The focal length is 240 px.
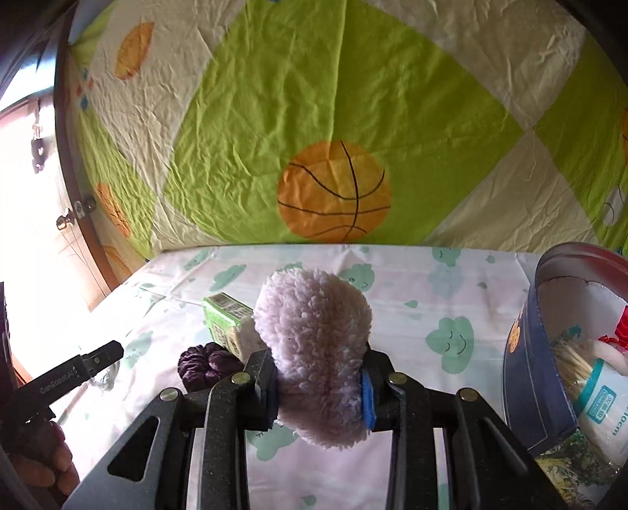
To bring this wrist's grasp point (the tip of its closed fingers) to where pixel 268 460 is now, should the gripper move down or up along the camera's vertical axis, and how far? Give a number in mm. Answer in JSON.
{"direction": "down", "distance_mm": 91}

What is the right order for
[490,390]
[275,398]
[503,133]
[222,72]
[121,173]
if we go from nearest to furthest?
1. [275,398]
2. [490,390]
3. [503,133]
4. [222,72]
5. [121,173]

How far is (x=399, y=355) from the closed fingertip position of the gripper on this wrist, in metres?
0.091

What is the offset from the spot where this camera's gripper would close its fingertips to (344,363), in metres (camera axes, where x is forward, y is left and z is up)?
(-0.035, -0.010, -0.002)

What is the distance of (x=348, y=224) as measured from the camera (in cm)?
31.4

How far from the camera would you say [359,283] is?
27.5 centimetres

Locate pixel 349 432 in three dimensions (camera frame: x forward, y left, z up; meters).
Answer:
(0.082, -0.013, -0.067)

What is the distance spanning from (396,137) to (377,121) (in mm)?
26

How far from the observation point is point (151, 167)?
0.328 metres

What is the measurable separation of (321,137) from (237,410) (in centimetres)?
26.2

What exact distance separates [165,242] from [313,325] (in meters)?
0.495

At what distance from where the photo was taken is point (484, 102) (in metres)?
0.159

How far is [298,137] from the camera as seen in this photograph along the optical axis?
0.247m

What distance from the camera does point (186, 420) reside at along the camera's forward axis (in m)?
0.062

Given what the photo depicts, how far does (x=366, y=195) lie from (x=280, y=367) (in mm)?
235

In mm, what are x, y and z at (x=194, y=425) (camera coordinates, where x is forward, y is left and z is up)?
(64, 43, -54)

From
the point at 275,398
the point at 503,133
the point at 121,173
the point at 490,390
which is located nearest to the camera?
the point at 275,398

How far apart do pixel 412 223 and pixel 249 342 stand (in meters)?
0.241

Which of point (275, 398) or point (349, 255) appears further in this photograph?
point (349, 255)

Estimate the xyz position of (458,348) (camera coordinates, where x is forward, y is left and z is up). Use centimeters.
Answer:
(17.0, -11.9, -6.6)

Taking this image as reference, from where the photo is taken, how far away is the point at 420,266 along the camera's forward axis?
10.90 inches

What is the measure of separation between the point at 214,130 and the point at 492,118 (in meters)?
0.341

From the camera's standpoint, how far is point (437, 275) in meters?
0.256

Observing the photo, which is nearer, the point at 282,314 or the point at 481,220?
the point at 282,314

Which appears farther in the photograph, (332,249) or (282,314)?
(332,249)

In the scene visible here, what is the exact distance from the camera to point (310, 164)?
26.6 cm

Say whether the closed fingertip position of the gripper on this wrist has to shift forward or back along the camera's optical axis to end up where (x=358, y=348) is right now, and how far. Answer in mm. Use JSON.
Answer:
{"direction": "back", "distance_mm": 31}
